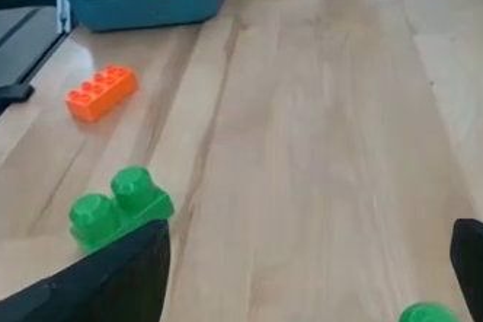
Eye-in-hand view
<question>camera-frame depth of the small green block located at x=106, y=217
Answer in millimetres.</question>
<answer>288</answer>
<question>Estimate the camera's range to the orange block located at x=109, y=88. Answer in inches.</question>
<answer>17.0</answer>
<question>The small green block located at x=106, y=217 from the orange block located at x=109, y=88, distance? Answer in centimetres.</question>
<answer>18.1</answer>
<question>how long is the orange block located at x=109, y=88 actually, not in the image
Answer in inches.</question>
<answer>2.6</answer>
